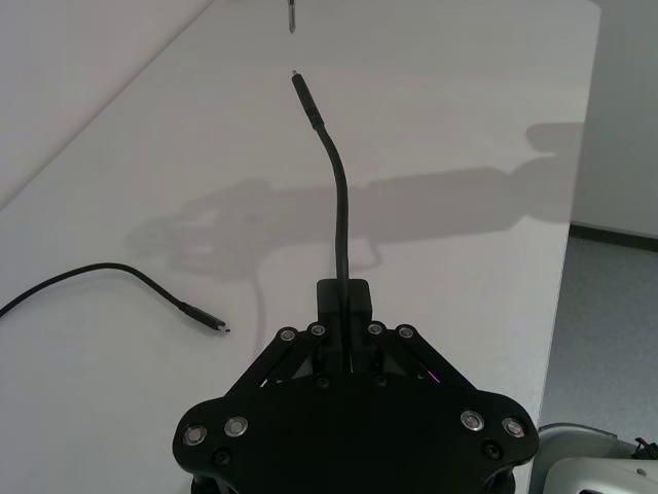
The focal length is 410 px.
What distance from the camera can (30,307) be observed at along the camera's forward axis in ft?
0.99

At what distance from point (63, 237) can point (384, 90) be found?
36.4 cm

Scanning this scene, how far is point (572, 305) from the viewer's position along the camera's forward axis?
1151 millimetres

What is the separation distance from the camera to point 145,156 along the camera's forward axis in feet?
1.33

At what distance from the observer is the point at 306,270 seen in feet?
1.02

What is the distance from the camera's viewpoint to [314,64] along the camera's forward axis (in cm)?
52.0

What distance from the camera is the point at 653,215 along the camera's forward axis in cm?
111.1

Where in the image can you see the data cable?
(339, 197)

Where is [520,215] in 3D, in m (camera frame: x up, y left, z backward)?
(0.028, -0.161, -0.338)

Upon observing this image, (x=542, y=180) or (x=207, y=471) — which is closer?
(x=207, y=471)

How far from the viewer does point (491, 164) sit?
1.246 ft

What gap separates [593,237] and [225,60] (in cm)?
126.0

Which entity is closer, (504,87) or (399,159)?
(399,159)

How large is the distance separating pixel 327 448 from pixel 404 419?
2.1 cm

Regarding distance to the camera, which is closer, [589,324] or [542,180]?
[542,180]

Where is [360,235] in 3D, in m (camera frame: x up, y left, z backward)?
(0.011, -0.026, -0.332)

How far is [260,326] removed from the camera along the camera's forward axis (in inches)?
11.08

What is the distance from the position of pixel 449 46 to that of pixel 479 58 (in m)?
0.05
